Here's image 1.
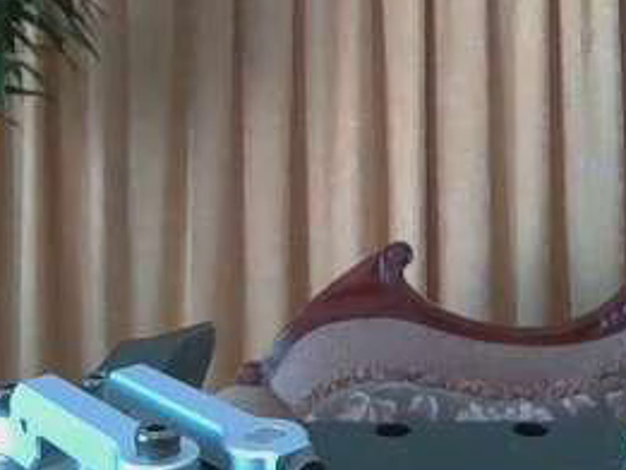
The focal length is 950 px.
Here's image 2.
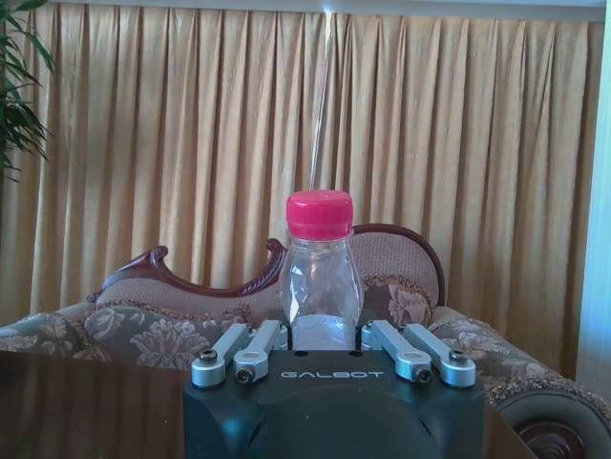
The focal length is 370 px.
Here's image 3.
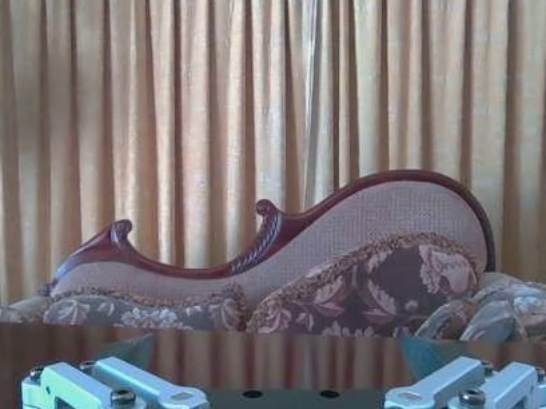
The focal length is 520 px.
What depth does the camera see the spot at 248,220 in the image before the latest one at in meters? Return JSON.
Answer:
{"value_m": 2.33}
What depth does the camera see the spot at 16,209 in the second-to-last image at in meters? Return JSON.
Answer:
{"value_m": 2.41}
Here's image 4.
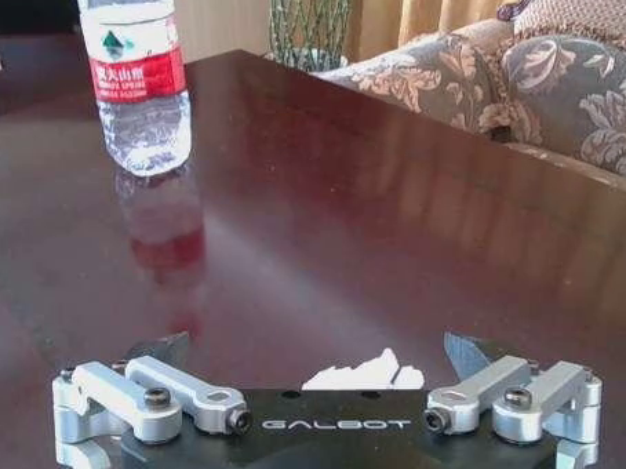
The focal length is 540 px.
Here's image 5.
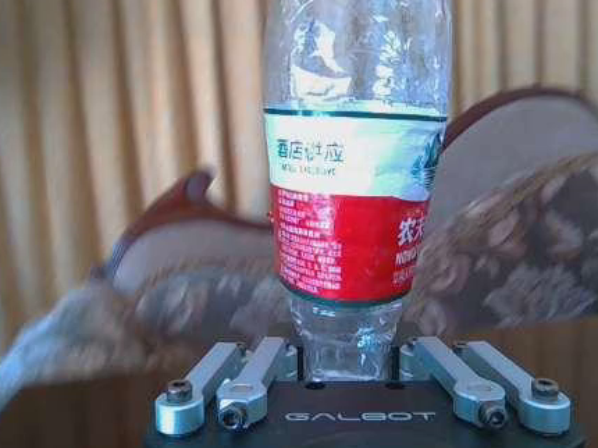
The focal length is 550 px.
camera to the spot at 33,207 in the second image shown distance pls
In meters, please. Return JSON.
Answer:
{"value_m": 2.42}
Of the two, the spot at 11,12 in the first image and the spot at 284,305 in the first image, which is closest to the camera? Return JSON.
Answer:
{"value": "spot at 11,12 in the first image"}
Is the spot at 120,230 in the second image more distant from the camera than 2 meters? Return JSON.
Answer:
{"value": true}
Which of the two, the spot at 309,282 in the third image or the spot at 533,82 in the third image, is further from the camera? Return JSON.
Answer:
{"value": "spot at 533,82 in the third image"}
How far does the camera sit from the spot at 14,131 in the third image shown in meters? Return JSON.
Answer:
{"value_m": 2.60}
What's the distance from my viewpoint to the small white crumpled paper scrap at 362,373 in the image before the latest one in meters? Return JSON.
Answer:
{"value_m": 0.27}
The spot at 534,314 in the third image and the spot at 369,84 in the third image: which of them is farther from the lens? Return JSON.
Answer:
{"value": "spot at 369,84 in the third image"}
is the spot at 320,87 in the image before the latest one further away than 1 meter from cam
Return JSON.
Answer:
{"value": false}
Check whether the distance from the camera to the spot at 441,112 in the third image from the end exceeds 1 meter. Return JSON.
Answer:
{"value": true}
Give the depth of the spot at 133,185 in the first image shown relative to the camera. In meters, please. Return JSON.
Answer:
{"value_m": 2.68}
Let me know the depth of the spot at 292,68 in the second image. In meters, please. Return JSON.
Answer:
{"value_m": 2.29}
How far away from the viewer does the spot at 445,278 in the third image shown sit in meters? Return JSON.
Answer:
{"value_m": 1.59}
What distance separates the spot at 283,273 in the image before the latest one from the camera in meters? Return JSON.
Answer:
{"value_m": 0.33}
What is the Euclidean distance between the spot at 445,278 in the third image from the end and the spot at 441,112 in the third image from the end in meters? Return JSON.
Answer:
{"value_m": 1.08}
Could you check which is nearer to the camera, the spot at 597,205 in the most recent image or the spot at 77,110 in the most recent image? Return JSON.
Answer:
{"value": "spot at 597,205 in the most recent image"}
